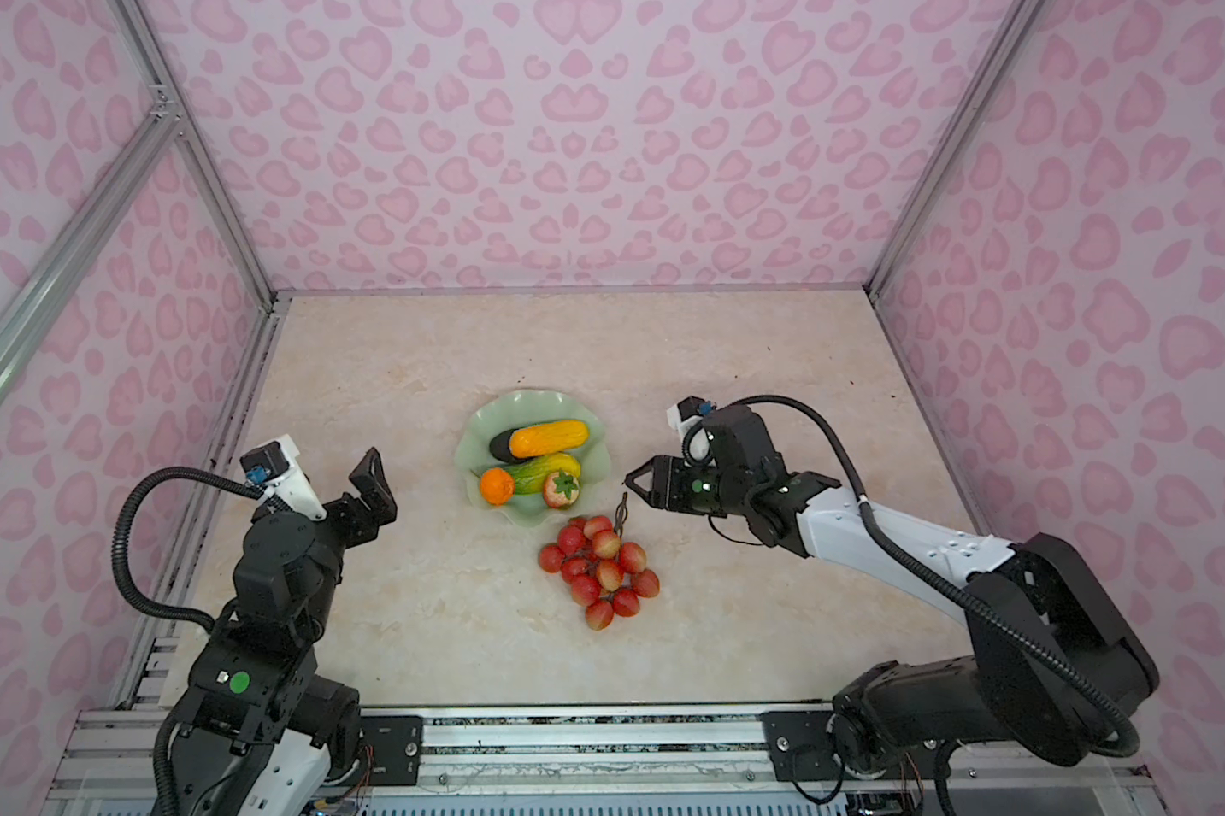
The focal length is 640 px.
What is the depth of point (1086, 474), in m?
0.82
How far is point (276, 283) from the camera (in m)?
1.26
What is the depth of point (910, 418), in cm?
106.0
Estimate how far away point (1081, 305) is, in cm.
82.2
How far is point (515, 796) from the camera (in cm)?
72.2
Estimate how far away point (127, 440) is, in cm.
88.6
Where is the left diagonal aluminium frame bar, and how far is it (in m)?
(161, 125), 0.904 m
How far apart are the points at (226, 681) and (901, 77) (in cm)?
112.5
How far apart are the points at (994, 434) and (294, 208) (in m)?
1.20
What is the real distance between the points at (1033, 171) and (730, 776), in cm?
88.6
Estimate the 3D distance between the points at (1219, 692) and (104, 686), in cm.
128.0
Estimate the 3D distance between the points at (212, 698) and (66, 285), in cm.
49.4
